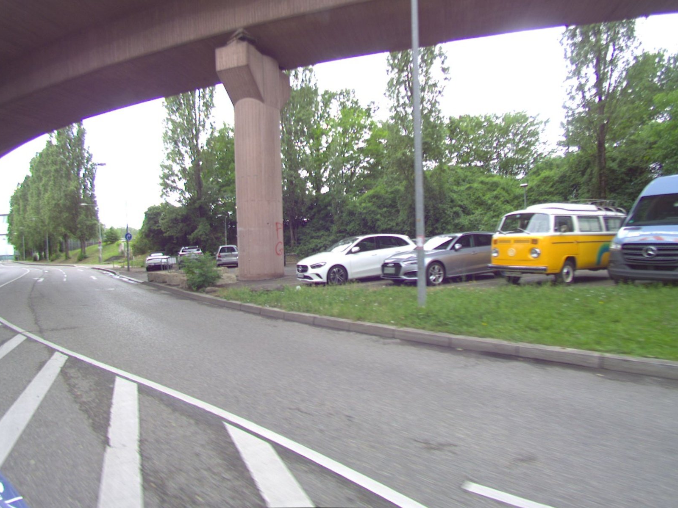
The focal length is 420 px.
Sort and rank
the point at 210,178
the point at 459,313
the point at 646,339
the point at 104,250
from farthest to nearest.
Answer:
the point at 104,250 > the point at 210,178 > the point at 459,313 > the point at 646,339

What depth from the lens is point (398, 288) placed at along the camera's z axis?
10806 mm

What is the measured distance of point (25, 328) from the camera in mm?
8201

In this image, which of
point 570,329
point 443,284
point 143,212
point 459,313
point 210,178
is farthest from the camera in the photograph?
point 210,178

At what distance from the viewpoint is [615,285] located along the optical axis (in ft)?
29.7

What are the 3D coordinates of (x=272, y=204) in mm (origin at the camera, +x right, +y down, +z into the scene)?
(-2808, -2002, 17559)

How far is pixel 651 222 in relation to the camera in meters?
9.34

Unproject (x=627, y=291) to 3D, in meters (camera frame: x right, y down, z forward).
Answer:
(5.55, 0.71, 8.49)

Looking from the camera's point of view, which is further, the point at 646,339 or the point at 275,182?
the point at 275,182

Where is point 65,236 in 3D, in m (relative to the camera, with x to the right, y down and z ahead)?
(-50.81, -3.17, 75.49)

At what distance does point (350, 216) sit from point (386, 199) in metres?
3.39

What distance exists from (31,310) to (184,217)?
113 feet

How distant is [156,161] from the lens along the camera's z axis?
1600 inches

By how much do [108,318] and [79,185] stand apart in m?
68.3

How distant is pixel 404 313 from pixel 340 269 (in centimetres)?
548

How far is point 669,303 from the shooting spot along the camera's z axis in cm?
753

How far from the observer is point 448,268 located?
1196cm

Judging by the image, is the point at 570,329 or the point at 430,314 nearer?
the point at 570,329

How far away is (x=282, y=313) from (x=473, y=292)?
14.3 feet

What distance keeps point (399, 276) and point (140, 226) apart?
41.7m

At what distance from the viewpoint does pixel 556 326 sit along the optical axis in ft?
22.8

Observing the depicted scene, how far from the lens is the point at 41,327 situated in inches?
329

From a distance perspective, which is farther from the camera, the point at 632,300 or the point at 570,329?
the point at 632,300
